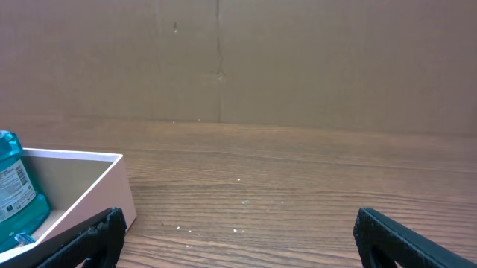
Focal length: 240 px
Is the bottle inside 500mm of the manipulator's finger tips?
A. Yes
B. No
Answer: A.
